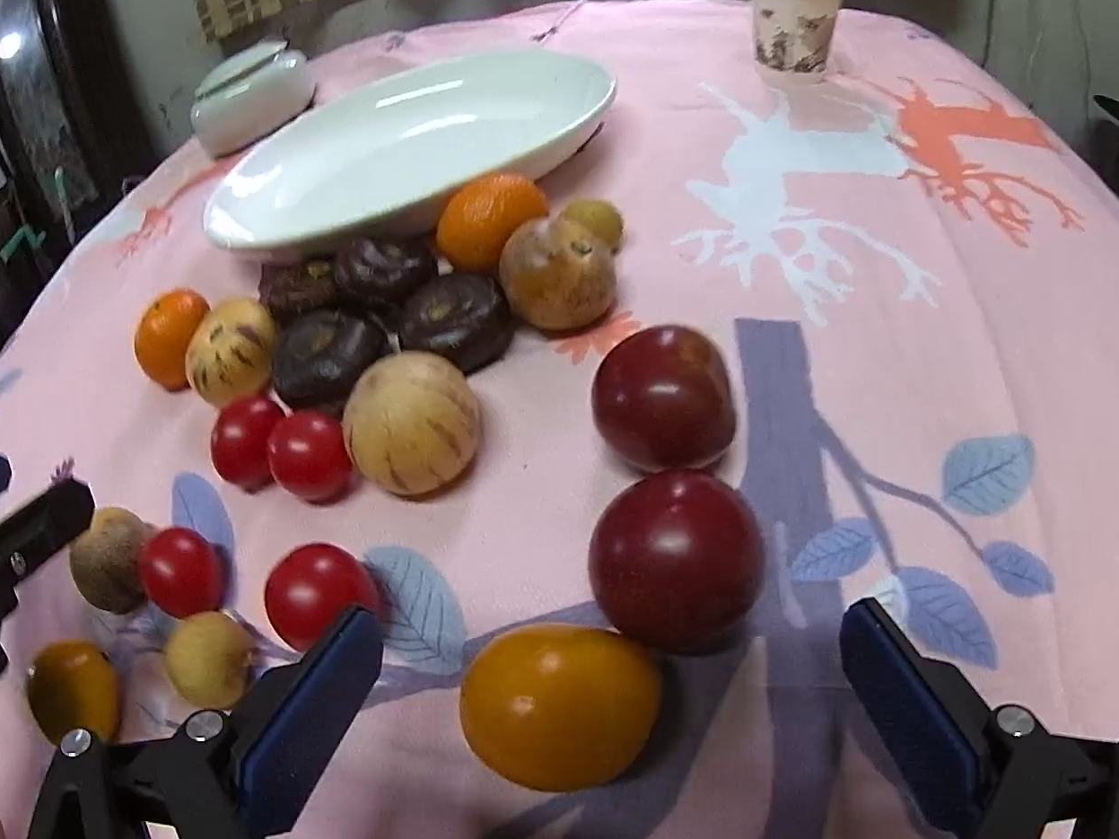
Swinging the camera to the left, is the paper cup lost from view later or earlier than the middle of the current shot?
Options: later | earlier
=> earlier
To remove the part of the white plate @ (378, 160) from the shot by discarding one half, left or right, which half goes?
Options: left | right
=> left
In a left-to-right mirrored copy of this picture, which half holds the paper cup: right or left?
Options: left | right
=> left
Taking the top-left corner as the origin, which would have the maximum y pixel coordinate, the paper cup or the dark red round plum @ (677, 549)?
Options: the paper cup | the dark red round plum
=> the dark red round plum
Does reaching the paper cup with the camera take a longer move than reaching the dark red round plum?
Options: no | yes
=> yes
